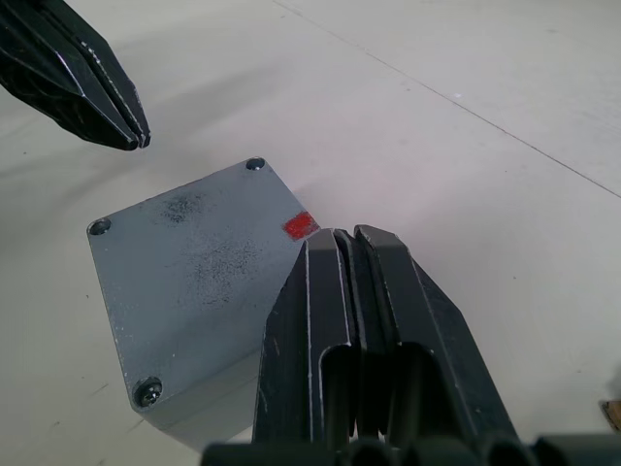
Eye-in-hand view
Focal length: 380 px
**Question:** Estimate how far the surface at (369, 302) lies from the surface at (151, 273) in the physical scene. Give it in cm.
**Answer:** 8.1 centimeters.

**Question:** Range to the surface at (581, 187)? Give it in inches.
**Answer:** 8.6 inches.

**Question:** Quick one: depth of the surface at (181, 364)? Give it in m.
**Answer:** 0.101 meters.

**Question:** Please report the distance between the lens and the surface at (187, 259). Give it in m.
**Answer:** 0.124 meters.

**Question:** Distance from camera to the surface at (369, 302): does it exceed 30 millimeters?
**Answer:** Yep.

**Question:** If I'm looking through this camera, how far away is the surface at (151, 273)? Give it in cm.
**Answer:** 12.0 centimeters.

